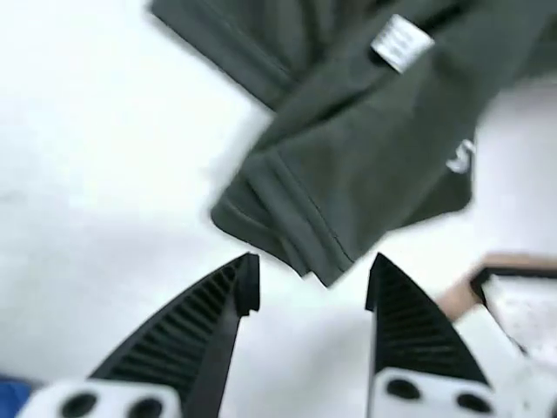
Input: Using depth, how far is the spot at x=208, y=247 from the spot at x=177, y=43?
Output: Best guess: 10.6 centimeters.
Input: Tell me which of the spot at x=208, y=247 and the spot at x=145, y=75 is more distant from the lens.
Output: The spot at x=208, y=247 is the farther one.
Input: Estimate the distance from the camera to the spot at x=144, y=234.
Output: Roughly 21.8 centimeters.
Input: i need the depth for the spot at x=548, y=292
Output: Roughly 22.5 centimeters.
Input: the spot at x=124, y=24 further from lens than the spot at x=436, y=379
Output: yes
Input: Give me the depth of the spot at x=177, y=43.
Output: About 17.7 centimeters.
Input: Measure the straight-line distance from the spot at x=145, y=75 to the spot at x=124, y=24.
Output: Just about 2.2 centimeters.
